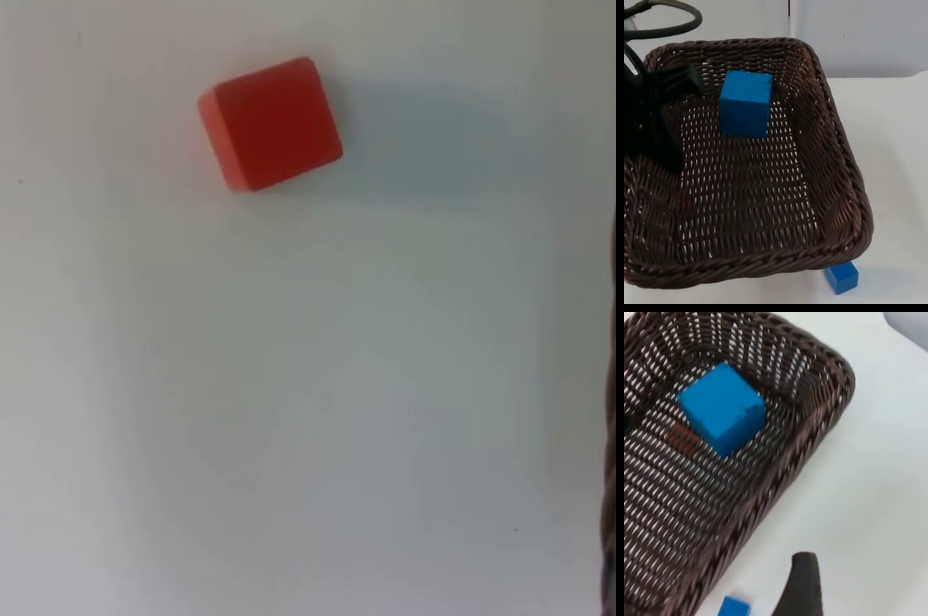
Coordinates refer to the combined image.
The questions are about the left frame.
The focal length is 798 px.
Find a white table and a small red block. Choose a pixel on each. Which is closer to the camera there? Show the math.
White table: pixel (294, 408), depth ≈ 26.2 cm
Small red block: pixel (272, 124), depth ≈ 21.8 cm
Compare the depths: 21.8 < 26.2
Closer: small red block
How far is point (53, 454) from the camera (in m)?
0.236
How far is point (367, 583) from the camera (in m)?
0.282
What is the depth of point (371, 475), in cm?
27.7
